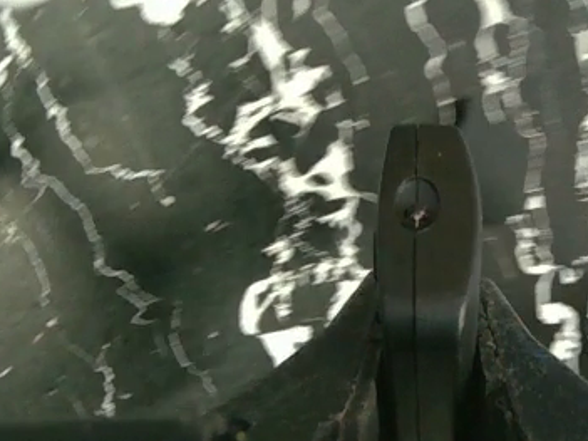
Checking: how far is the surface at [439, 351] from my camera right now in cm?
8.7 cm or so.
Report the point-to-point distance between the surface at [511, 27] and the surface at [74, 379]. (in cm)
21.2 cm or so.
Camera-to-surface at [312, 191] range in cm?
Roughly 26.5 cm from the viewpoint.
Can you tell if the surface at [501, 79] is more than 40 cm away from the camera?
no
